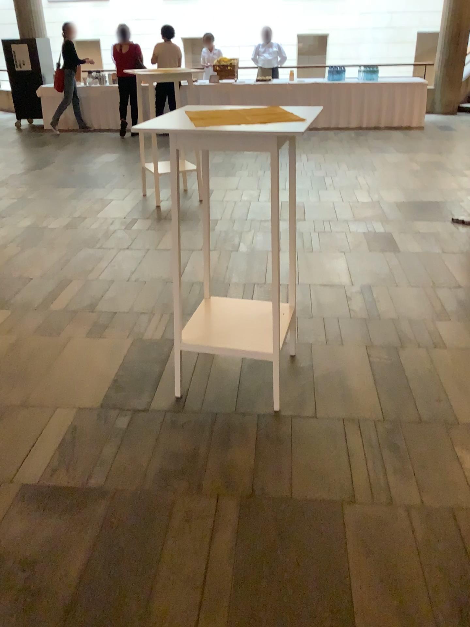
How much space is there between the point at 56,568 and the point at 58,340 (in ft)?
4.78

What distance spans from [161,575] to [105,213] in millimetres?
3814

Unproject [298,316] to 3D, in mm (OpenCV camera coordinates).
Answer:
(366, 25, 3045)

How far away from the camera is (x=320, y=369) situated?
2.57 meters

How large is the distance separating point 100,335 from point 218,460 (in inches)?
46.7

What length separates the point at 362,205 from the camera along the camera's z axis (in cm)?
494

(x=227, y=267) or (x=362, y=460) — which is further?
(x=227, y=267)

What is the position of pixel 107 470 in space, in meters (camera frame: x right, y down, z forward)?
(-0.49, 0.61, 2.00)

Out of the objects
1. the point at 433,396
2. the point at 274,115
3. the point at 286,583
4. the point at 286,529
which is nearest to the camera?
the point at 286,583

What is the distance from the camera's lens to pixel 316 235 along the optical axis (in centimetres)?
428

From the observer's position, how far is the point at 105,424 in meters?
2.25

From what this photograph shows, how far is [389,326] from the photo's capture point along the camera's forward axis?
9.64 ft

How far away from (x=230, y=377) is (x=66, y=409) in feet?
2.52

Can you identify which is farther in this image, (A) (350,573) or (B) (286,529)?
(B) (286,529)

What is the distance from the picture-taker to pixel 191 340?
2311mm

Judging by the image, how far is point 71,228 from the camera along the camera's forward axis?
4523mm

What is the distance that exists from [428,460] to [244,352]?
2.76 ft

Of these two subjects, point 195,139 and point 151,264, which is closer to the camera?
point 195,139

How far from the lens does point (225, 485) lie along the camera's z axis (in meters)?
1.92

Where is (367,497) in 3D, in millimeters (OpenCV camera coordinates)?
(469, 663, 1861)

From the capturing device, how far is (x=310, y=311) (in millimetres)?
3113

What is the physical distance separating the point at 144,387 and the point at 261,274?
1422 millimetres

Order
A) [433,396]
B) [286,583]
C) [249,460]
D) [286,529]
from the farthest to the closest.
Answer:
[433,396] > [249,460] > [286,529] > [286,583]
